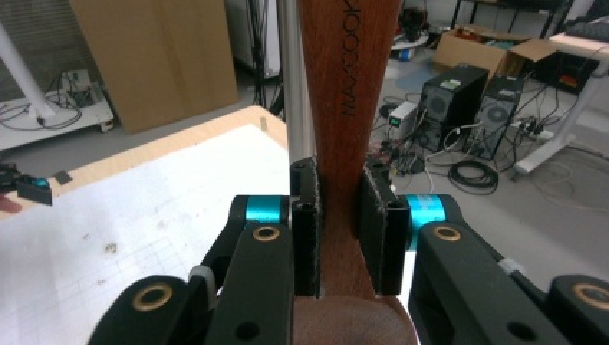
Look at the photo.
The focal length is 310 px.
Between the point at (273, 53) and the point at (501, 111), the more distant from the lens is the point at (273, 53).
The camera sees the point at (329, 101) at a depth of 8 cm.
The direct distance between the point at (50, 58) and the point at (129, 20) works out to 90 cm.
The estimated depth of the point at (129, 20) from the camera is 154 cm.
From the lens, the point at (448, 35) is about 243 cm away.
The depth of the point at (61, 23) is 193 cm.
